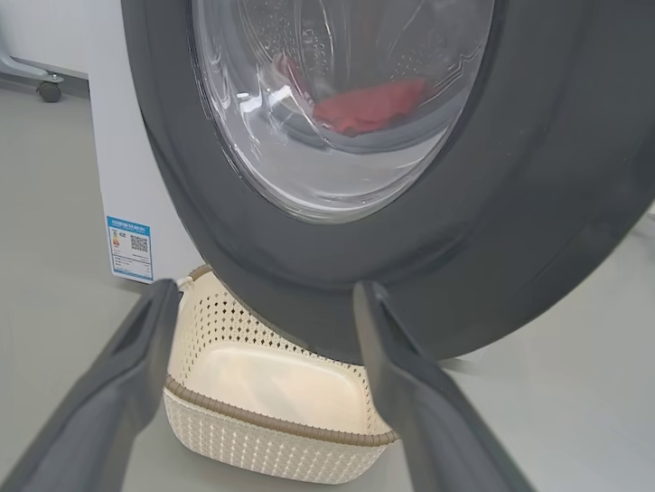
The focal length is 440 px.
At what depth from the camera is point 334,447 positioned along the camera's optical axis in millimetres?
423

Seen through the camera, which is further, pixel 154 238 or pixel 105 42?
pixel 154 238

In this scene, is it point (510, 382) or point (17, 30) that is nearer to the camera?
point (510, 382)

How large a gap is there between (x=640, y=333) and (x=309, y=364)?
688 millimetres

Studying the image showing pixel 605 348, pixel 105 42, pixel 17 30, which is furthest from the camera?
pixel 17 30

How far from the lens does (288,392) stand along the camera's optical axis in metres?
0.611

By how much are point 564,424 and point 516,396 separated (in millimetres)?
72

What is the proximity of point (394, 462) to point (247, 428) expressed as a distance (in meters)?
0.243

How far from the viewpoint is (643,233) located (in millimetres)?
1273

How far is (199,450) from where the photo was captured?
19.03 inches

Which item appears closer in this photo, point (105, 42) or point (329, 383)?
point (105, 42)

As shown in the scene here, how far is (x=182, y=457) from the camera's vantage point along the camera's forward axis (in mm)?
504

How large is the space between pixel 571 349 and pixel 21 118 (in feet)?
4.445

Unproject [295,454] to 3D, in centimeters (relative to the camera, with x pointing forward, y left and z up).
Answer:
(44.1, 3.2, -21.1)

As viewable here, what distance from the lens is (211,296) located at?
56.9cm

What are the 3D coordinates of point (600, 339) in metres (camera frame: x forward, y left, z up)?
(0.871, -0.503, -0.175)

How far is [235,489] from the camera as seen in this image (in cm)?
49.3

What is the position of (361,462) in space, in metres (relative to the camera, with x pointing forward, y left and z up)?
(0.461, -0.035, -0.225)

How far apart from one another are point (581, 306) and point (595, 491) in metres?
0.419

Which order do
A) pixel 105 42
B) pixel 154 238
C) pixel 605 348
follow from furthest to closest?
pixel 605 348, pixel 154 238, pixel 105 42

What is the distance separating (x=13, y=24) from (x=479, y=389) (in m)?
1.370

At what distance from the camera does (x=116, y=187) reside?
1.869 feet

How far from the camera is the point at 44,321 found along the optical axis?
1.979ft
